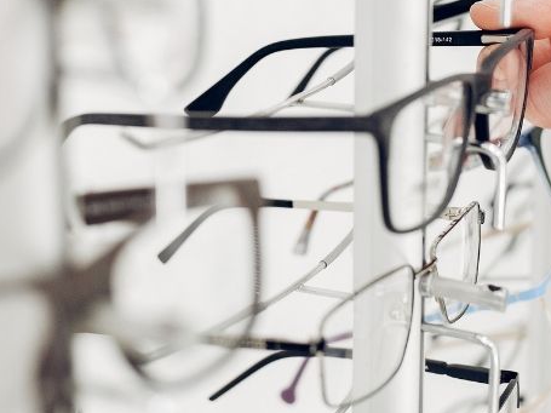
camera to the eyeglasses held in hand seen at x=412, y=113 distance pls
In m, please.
0.370
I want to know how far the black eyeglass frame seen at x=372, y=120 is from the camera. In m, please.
0.355
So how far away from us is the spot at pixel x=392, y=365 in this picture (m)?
0.385
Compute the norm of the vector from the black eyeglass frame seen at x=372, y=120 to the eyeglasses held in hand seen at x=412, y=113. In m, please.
0.019
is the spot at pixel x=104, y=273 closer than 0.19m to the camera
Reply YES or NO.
NO
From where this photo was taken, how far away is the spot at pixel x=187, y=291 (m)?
0.384
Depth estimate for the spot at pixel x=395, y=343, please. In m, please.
0.385
